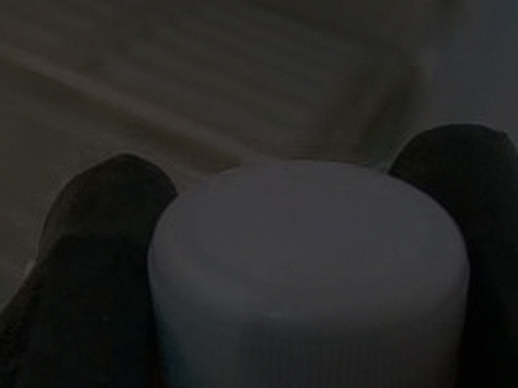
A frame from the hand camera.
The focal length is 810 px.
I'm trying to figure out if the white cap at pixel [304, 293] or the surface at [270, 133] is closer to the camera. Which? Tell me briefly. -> The white cap at pixel [304, 293], by the look of it.
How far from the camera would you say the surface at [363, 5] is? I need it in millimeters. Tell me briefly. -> It's 564 mm away.
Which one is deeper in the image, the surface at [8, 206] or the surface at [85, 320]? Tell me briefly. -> The surface at [8, 206].
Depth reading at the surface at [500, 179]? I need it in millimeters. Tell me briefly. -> It's 82 mm away.
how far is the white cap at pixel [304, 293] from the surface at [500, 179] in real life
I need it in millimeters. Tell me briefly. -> The distance is about 30 mm.
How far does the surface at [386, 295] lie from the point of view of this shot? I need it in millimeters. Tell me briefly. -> Depth: 65 mm.
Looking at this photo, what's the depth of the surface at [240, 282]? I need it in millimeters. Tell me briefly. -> Looks like 65 mm.
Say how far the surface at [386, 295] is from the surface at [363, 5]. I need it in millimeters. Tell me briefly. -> Looks like 524 mm.
